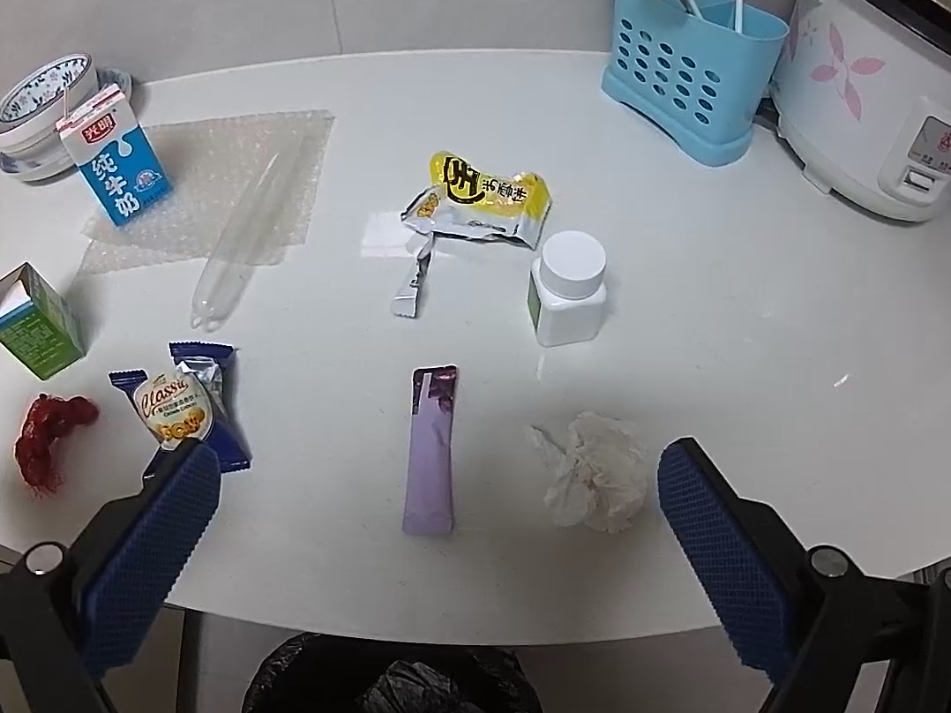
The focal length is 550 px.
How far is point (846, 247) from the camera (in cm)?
37.7
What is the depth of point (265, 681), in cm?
39.1
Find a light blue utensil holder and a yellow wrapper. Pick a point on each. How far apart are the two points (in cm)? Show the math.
Light blue utensil holder: pixel (697, 76), depth ≈ 39.2 cm
Yellow wrapper: pixel (462, 204), depth ≈ 41.2 cm
Gap in the image plane ≈ 22.6 cm
Depth gap = 41.2 - 39.2 = 2.0 cm
Total distance = √(gap in the image plane² + depth gap²) = √(22.6² + 2.0²) = 22.7 cm
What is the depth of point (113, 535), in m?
0.068
